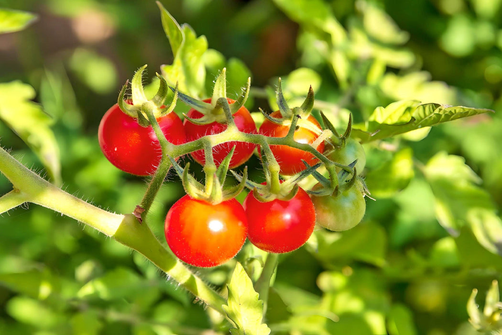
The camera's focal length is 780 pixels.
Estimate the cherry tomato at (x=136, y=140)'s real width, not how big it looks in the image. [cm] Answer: 2.5
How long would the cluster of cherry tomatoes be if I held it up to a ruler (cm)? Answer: 7.7
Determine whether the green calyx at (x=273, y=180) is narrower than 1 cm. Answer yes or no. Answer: no
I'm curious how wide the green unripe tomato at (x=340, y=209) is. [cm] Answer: 1.5
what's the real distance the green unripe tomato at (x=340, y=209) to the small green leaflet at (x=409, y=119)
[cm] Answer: 3.7
